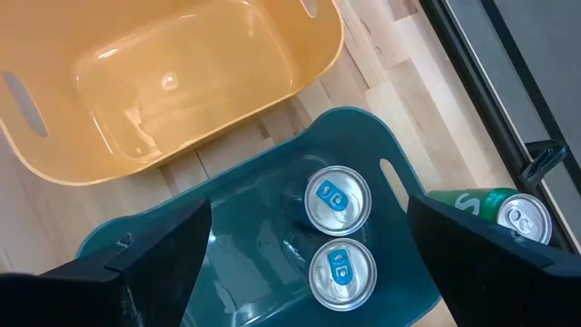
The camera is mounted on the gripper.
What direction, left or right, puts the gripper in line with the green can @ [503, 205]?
Right
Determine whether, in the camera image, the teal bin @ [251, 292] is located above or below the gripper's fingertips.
Below
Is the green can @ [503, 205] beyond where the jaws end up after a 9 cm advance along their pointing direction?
Yes
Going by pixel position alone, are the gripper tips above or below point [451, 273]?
Above
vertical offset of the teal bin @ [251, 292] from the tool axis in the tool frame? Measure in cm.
Down by 19.6 cm
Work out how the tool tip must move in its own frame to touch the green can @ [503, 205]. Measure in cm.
Right by 17.8 cm, down by 7.1 cm and forward by 13.1 cm
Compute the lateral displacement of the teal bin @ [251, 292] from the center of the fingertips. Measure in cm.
Left by 5.2 cm
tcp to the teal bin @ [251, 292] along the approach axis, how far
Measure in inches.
6.3 in
